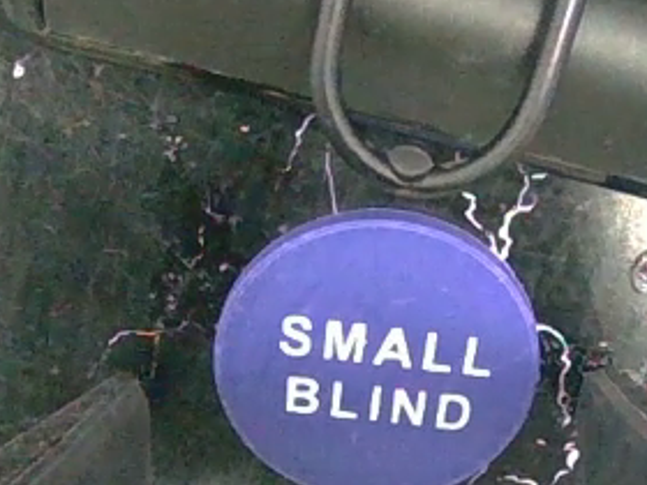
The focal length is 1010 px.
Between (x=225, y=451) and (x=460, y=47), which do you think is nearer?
(x=460, y=47)

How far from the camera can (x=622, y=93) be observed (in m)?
0.109

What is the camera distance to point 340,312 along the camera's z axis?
13.9cm

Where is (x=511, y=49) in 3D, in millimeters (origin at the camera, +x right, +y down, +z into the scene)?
(20, -21, 107)

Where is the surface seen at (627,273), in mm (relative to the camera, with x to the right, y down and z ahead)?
(44, 5, 142)

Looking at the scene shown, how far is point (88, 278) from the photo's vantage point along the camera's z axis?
0.147 metres

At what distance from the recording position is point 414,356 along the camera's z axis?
14.0cm

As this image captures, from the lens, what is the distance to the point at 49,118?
5.43 inches

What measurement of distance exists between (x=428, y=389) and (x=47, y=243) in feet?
0.191

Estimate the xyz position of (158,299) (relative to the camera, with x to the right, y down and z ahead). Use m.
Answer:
(-0.024, 0.008, 0.148)

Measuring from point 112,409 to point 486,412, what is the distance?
5.3cm

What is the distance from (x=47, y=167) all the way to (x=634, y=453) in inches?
3.39

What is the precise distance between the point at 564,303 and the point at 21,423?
0.280 feet

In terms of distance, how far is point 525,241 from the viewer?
0.141 m

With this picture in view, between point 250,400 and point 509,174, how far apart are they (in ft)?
0.159

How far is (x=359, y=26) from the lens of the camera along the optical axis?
0.107 m

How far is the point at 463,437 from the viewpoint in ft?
0.468

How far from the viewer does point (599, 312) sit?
0.475 feet

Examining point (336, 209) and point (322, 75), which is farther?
point (336, 209)

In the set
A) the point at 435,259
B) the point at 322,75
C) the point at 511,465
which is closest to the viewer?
the point at 322,75

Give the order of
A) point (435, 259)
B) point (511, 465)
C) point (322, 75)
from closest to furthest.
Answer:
point (322, 75), point (435, 259), point (511, 465)

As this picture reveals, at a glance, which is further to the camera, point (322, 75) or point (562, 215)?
point (562, 215)
